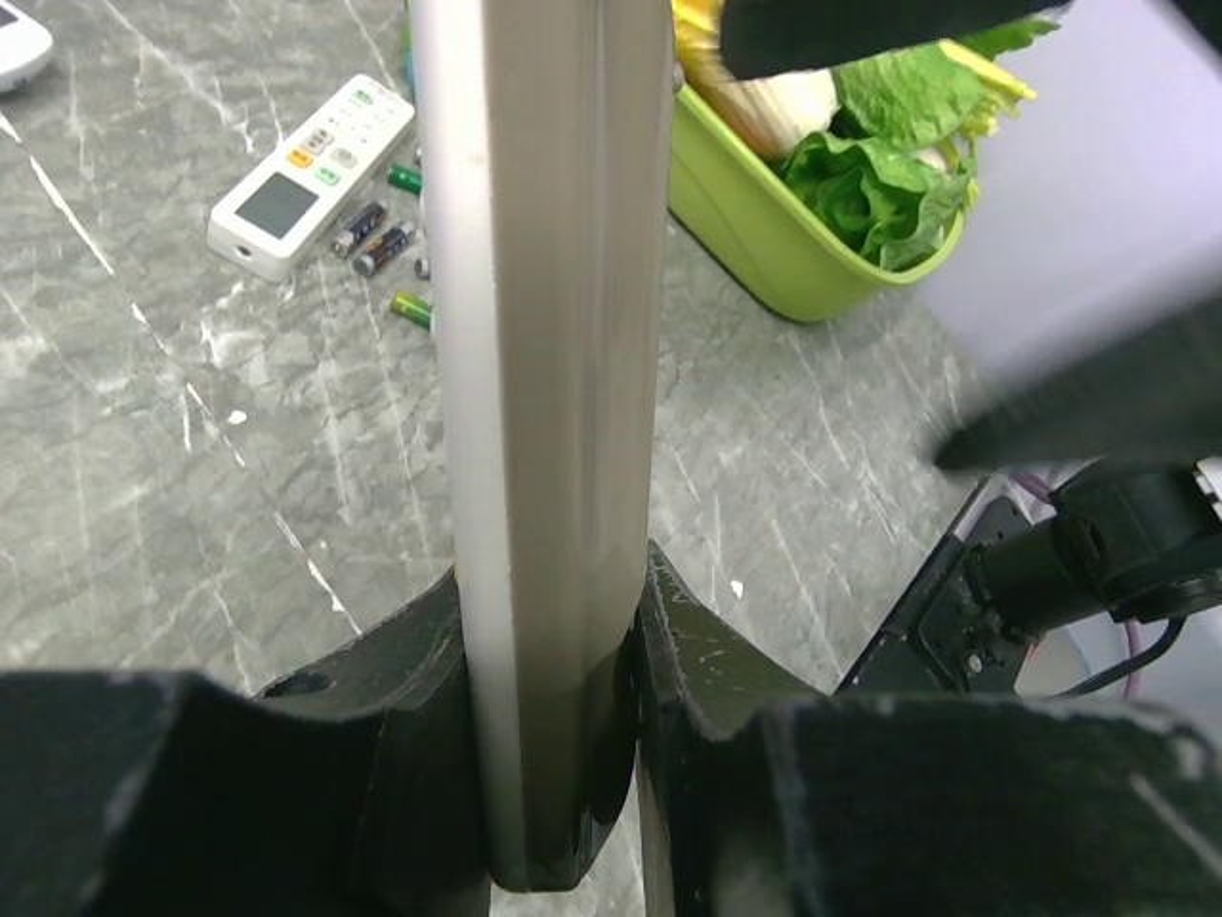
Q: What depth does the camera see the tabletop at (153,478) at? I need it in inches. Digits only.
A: 10.4
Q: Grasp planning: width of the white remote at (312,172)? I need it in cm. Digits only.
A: 4.1
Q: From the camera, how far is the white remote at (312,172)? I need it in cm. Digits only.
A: 34.7
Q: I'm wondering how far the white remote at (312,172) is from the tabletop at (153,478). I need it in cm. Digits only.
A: 16.6
